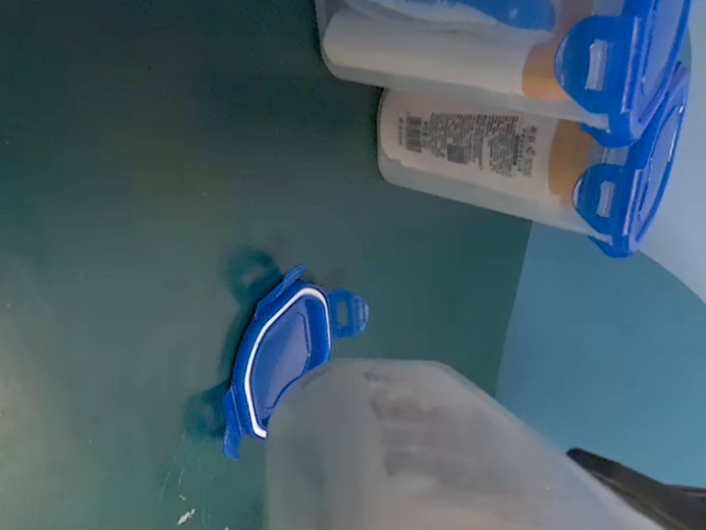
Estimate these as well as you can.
| distance camera to pixel (456, 265) | 57.0 cm |
| distance camera to pixel (161, 487) | 31.3 cm |
| distance camera to pixel (211, 231) | 29.9 cm |
| distance camera to pixel (230, 460) | 35.9 cm |
| distance camera to pixel (71, 188) | 22.9 cm |
| distance camera to pixel (629, 179) | 33.3 cm |
| real distance pixel (629, 179) to pixel (211, 231) | 19.3 cm |
